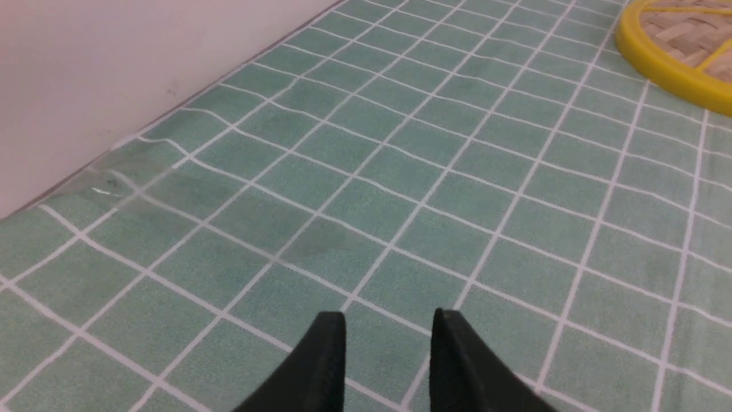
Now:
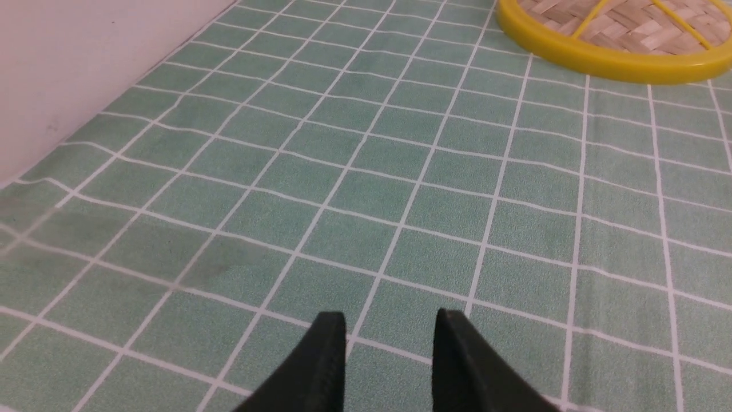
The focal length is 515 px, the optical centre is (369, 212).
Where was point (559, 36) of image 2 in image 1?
[682, 66]
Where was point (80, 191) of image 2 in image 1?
[195, 156]
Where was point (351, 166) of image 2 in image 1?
[452, 168]
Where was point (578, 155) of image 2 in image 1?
[690, 191]
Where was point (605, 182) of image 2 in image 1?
[718, 224]
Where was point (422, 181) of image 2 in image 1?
[522, 193]
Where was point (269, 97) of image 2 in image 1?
[378, 90]
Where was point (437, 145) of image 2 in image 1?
[541, 159]
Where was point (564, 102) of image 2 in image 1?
[680, 134]
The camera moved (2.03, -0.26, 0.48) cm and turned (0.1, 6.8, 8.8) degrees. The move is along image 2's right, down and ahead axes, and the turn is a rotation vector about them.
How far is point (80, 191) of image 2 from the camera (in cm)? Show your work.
In image 1: (195, 156)
Lens distortion: small
Without the rotation = (195, 156) rotated by (-0.1, -6.8, -8.8) degrees = (117, 188)
Shift in x = 117 - 80 = 37 px
Pixels from centre = 117 - 369 = -252 px
Depth = (focal length · move right - pixels from centre · move ahead) / shift = (515 · 2.03 - (-252) · 0.48) / 37 = (1045.45 - (-120.96)) / 37 = 1166.41 / 37 = 31.5 cm
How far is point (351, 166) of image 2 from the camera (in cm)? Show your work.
In image 1: (452, 168)
Lens distortion: small
Without the rotation = (452, 168) rotated by (-0.1, -6.8, -8.8) degrees = (383, 162)
Shift in x = 383 - 351 = 32 px
Pixels from centre = 383 - 369 = 14 px
Depth = (focal length · move right - pixels from centre · move ahead) / shift = (515 · 2.03 - 14 · 0.48) / 32 = (1045.45 - 6.72) / 32 = 1038.73 / 32 = 32.5 cm
